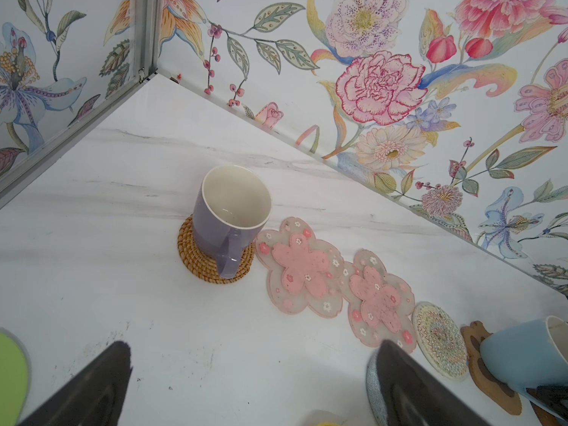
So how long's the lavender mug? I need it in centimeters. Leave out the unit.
11.2

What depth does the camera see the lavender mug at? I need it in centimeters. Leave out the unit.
36.6

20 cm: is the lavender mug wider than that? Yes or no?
No.

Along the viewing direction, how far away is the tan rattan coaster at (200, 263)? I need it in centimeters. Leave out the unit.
32.5

